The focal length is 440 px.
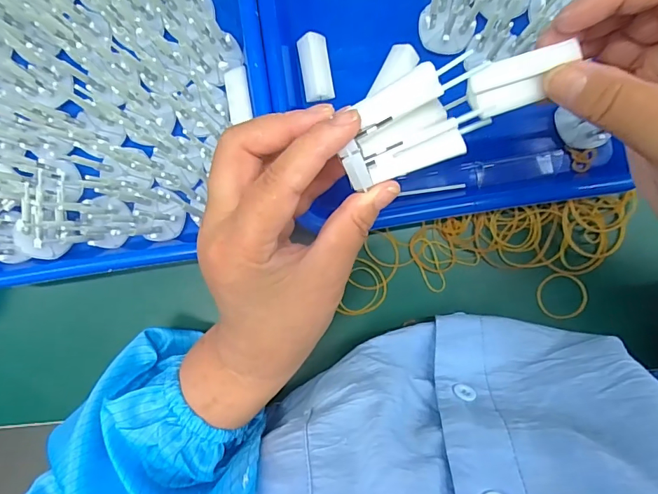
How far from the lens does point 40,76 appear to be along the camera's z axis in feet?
1.046

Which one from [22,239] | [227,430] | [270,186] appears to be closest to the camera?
[270,186]

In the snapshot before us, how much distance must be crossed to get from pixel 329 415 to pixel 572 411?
0.123m

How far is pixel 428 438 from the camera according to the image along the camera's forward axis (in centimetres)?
21.8

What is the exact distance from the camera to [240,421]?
0.249 metres

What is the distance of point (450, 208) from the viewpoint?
12.67 inches

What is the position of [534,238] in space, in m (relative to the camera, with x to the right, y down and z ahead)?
(0.147, -0.006, 0.318)

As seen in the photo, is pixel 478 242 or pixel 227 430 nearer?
pixel 227 430

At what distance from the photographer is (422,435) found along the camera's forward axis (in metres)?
0.218

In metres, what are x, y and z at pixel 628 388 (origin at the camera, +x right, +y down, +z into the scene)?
(0.148, 0.070, 0.221)

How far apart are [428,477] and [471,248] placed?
0.569 feet

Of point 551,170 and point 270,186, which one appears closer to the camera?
point 270,186

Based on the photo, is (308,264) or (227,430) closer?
(308,264)

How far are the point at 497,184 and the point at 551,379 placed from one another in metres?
0.138

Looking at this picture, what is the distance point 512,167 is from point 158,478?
30.8 centimetres

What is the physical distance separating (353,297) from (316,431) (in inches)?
4.68

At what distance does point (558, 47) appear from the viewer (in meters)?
0.187

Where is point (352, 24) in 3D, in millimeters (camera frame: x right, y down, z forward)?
(18, -167, 328)

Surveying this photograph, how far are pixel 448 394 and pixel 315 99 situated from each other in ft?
0.710

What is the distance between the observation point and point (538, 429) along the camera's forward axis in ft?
0.698

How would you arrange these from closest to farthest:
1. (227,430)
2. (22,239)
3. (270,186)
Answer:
(270,186) < (227,430) < (22,239)

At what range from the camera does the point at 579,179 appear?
0.316 metres

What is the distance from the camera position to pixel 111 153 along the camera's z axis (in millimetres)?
316
